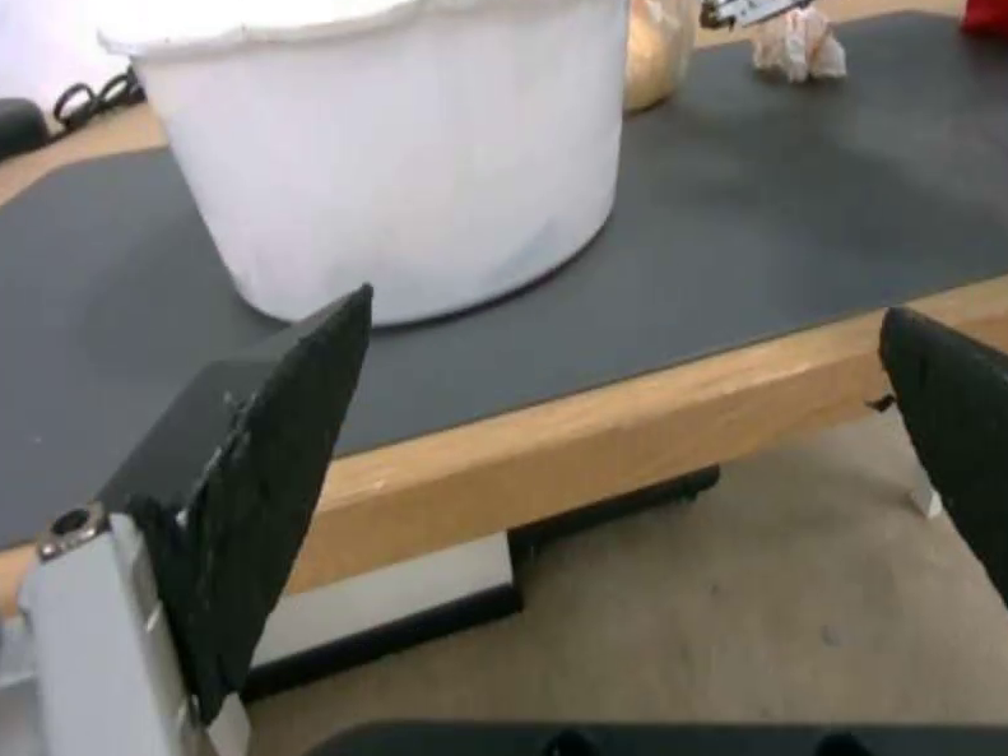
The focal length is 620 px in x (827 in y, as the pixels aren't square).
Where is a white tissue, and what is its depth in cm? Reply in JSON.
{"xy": [799, 47], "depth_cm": 43.6}
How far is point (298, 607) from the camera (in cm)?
107.2
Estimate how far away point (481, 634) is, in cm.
110.6
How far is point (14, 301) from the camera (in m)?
0.292
